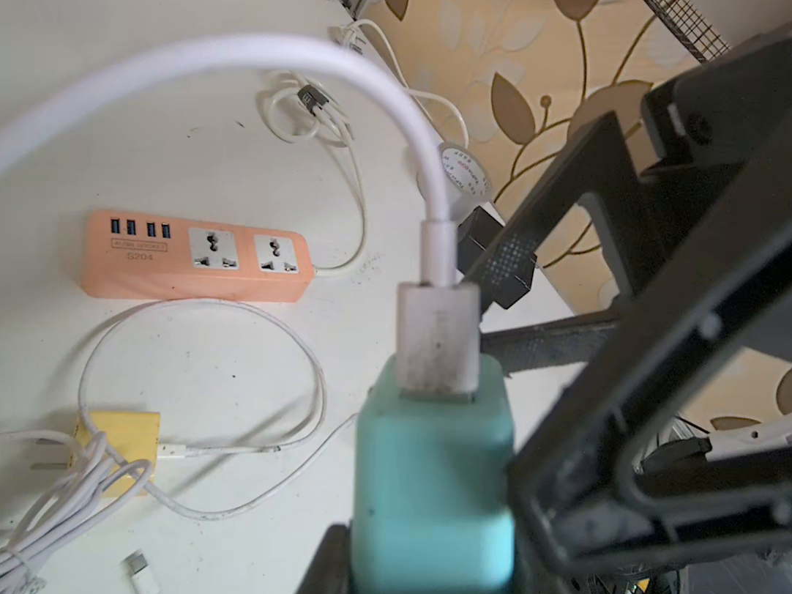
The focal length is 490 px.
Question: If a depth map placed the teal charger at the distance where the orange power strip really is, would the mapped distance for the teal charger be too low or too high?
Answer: too high

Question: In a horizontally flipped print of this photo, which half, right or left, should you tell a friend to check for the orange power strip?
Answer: right

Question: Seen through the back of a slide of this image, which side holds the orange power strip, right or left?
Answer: right

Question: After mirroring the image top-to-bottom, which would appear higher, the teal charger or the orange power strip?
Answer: the teal charger

